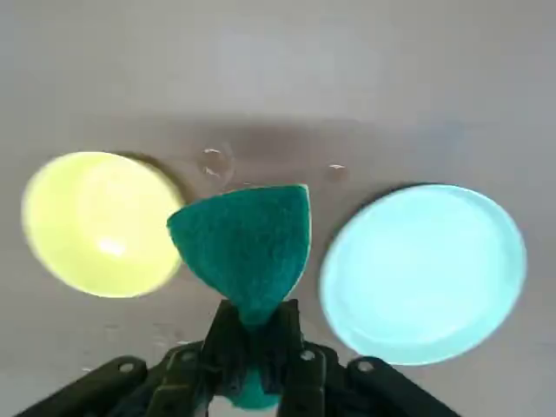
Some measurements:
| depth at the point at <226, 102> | 27.0 centimeters |
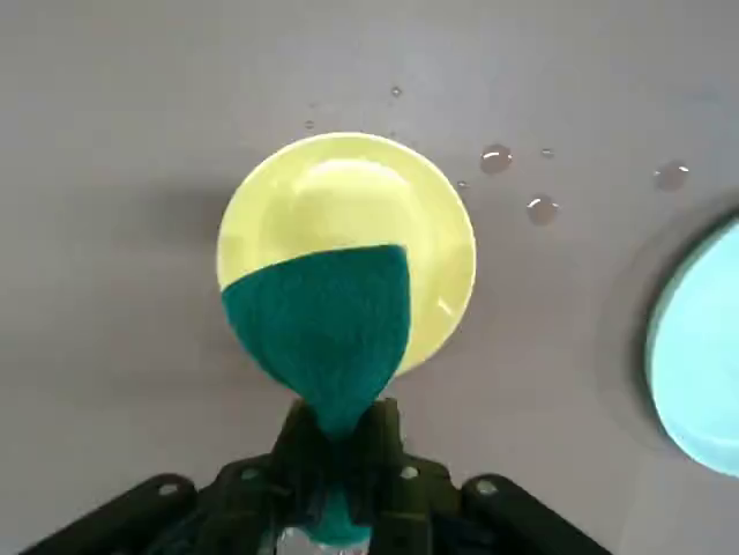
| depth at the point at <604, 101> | 23.4 centimeters |
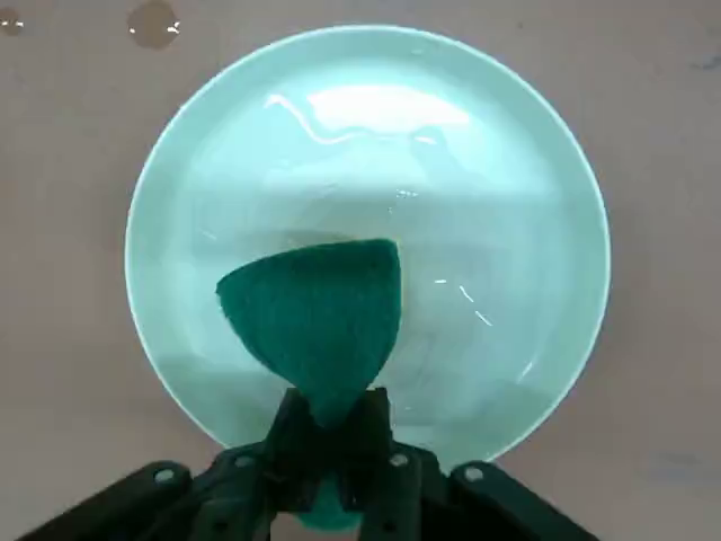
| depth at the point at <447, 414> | 19.3 centimeters |
